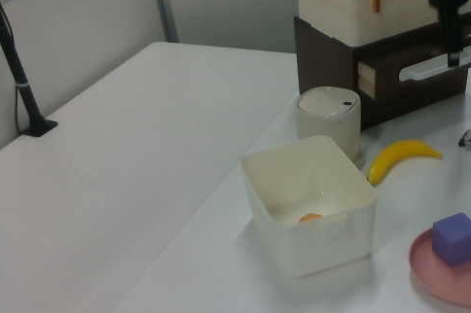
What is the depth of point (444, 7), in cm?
108.2
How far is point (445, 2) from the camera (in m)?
1.074
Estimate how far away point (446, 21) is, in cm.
110.0
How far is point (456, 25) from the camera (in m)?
1.071
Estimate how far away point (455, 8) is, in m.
1.081
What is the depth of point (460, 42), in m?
1.089
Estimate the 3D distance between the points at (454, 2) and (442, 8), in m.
0.024
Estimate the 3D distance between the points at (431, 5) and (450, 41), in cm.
7.7
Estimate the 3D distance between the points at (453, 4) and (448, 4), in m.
0.010
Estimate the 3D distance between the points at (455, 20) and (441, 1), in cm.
4.4
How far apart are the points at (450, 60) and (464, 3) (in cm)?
11.0
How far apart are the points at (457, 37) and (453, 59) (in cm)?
5.7
